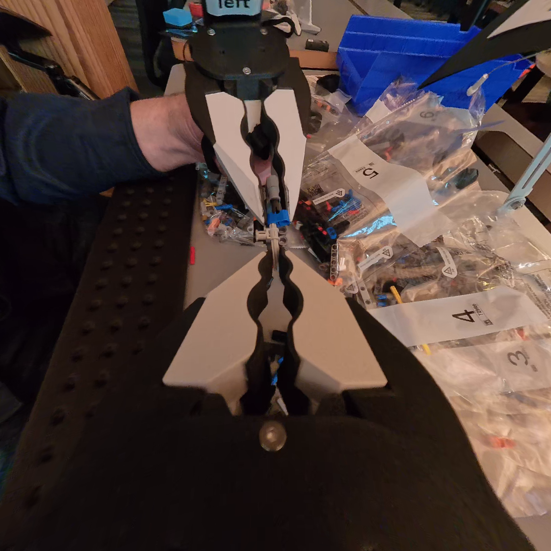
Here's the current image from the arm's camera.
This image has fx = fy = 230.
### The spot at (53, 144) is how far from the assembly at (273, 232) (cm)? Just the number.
27.2

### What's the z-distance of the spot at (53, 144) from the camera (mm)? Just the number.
243

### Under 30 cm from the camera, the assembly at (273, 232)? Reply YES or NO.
YES.

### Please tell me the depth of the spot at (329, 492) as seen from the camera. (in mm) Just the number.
42

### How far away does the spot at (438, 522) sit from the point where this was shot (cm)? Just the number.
3.9

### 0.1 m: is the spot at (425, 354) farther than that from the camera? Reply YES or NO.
YES.

